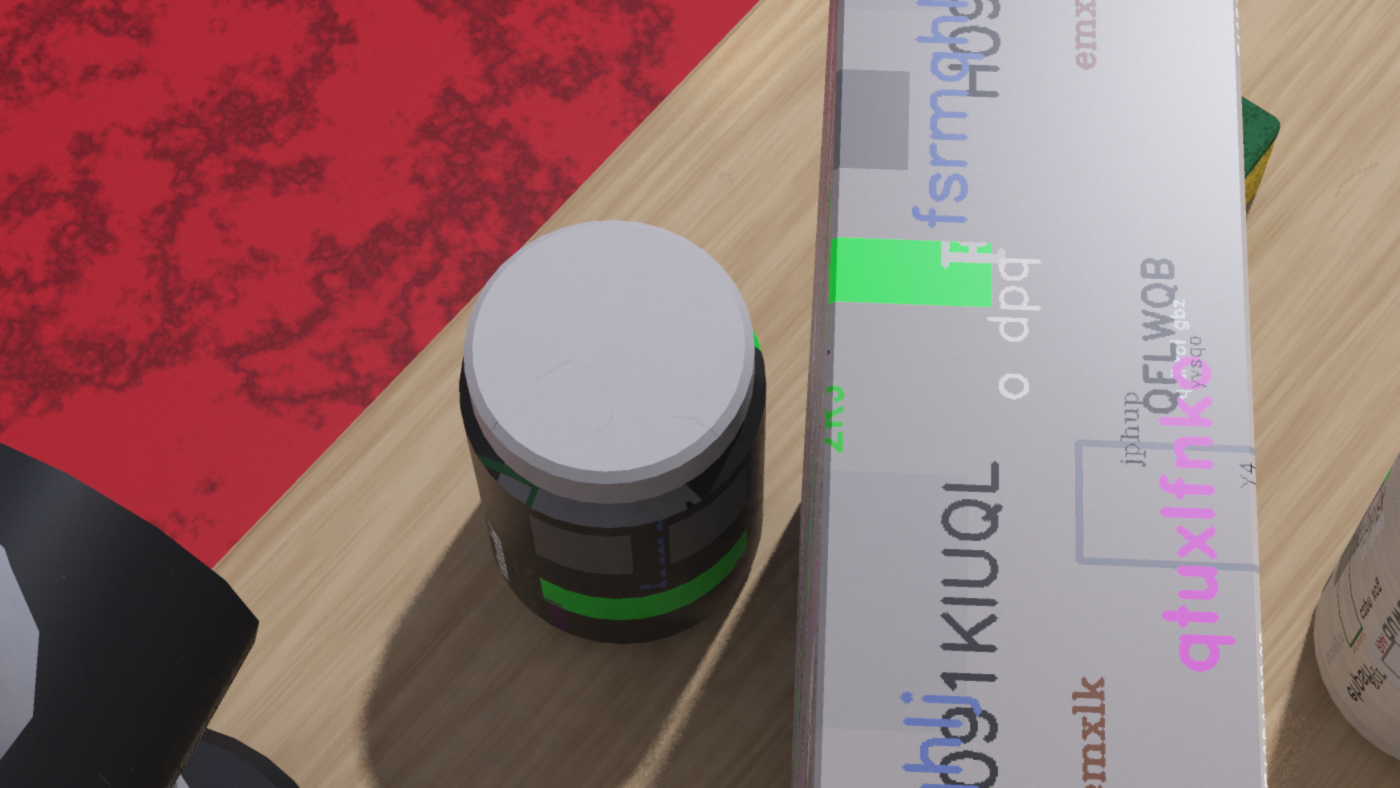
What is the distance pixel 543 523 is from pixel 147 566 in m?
0.152

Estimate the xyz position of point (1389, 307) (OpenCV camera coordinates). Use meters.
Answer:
(0.173, -0.022, 0.692)

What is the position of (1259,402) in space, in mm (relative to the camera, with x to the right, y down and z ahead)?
(138, 2, 682)

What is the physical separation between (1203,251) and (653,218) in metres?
0.369

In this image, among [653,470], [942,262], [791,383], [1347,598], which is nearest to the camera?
[942,262]

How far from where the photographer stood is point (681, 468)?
571 mm

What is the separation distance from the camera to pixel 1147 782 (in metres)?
0.317

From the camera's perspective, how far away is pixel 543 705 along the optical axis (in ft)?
2.140

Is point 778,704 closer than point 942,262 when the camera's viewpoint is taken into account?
No

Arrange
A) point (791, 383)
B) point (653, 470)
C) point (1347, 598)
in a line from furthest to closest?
point (791, 383), point (1347, 598), point (653, 470)

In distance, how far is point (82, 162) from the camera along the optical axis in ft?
4.599

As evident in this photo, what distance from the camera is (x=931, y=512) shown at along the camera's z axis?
1.086 feet

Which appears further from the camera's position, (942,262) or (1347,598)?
(1347,598)

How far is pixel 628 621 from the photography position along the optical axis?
0.638 m

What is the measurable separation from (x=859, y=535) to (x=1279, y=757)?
34.3 cm

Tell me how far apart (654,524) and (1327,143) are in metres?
0.232

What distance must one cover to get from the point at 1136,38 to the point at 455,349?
355 mm

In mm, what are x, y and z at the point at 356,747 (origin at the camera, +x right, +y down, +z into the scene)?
(-81, 83, 649)

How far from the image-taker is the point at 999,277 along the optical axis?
34.4 cm

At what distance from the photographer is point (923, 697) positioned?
32.2cm

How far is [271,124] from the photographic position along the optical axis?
4.625 ft

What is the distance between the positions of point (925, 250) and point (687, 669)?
323 millimetres
